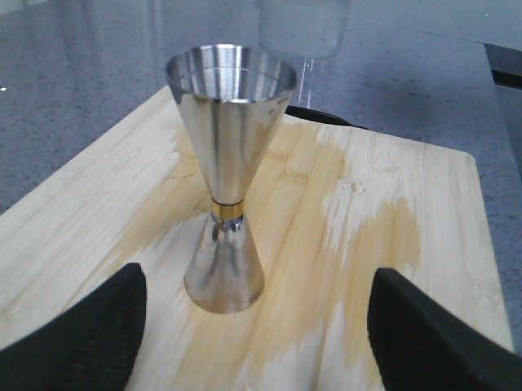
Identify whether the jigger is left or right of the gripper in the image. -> left
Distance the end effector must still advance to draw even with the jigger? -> 0.046 m
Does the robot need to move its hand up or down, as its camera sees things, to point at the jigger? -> up
